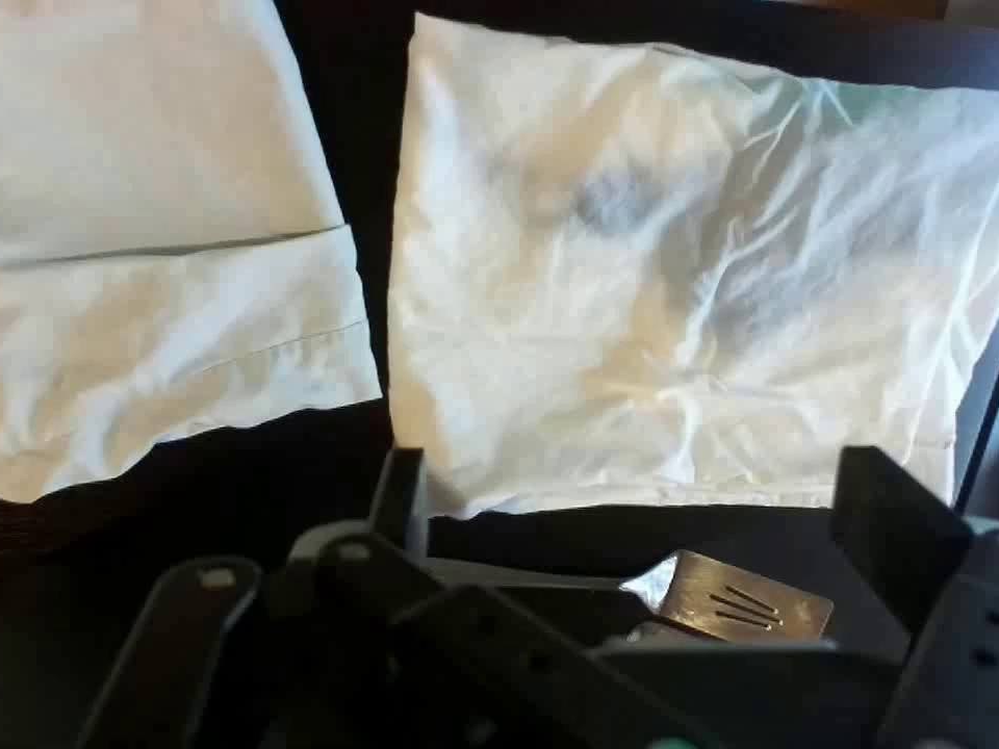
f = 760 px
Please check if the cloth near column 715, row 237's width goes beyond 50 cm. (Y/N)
N
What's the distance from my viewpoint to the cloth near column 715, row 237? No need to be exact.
about 40 cm
